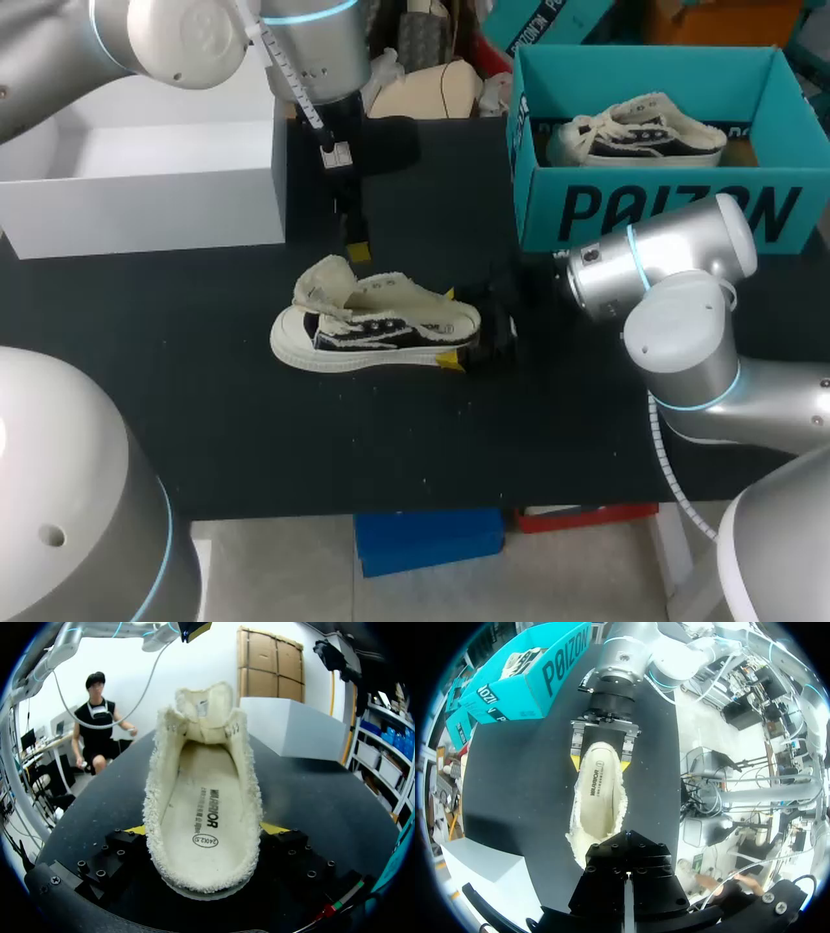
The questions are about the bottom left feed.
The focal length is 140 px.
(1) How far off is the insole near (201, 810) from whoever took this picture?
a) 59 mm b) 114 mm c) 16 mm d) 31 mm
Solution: b
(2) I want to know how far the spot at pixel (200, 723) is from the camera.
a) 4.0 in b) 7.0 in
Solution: b
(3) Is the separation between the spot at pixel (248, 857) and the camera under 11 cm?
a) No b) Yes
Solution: b
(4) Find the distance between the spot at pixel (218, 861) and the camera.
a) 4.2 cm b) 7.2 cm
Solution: b
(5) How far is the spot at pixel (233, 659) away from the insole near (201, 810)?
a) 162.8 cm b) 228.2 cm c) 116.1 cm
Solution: a
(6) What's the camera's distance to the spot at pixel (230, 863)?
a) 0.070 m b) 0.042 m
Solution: a
